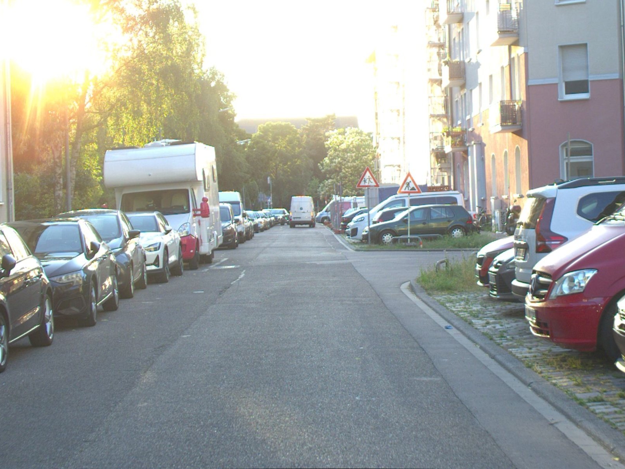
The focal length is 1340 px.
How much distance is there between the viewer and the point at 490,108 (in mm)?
65282

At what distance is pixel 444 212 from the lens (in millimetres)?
47935

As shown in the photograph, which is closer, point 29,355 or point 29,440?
point 29,440

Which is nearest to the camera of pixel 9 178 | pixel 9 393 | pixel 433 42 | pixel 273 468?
pixel 273 468

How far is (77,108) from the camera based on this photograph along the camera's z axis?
47.6 meters

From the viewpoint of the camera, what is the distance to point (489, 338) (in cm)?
1444

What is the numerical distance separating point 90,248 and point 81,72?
2510 centimetres

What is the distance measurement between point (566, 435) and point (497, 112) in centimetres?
5536

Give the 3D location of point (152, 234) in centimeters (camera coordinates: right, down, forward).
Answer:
(-319, 0, 2673)

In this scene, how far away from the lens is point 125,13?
145 ft

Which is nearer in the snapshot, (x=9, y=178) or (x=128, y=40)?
(x=9, y=178)

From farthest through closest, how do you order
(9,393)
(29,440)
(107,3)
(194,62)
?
1. (194,62)
2. (107,3)
3. (9,393)
4. (29,440)

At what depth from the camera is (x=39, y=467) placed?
25.2 feet

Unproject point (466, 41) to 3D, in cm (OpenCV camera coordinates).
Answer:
(865, -1072, 7484)

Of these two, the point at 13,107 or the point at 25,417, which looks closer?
the point at 25,417

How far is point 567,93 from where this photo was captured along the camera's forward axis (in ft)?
163

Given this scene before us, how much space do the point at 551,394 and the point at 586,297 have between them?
3.67 feet

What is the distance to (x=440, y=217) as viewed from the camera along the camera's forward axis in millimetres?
47961

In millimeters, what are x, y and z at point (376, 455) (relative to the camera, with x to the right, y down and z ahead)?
(383, 1312, 8022)

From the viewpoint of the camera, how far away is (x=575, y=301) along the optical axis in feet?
37.3

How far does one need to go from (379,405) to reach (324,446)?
186cm

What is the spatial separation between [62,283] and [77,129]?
3237cm

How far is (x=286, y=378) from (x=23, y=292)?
3.02 m
